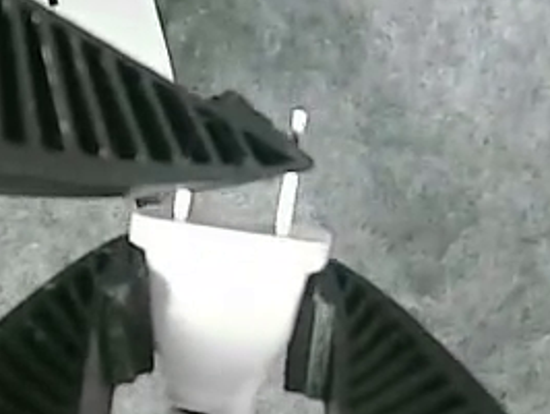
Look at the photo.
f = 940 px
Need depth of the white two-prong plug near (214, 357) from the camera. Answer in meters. Roughly 0.128 m.
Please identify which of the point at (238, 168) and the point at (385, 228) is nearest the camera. The point at (238, 168).
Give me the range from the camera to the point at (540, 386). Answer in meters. Roughly 0.289 m.
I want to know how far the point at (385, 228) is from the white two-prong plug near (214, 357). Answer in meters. Roughly 0.141 m.
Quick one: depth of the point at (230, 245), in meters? Roughly 0.122 m.
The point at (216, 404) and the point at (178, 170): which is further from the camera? The point at (216, 404).
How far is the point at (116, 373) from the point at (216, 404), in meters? Roughly 0.021 m.
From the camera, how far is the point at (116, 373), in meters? Roughly 0.115 m.
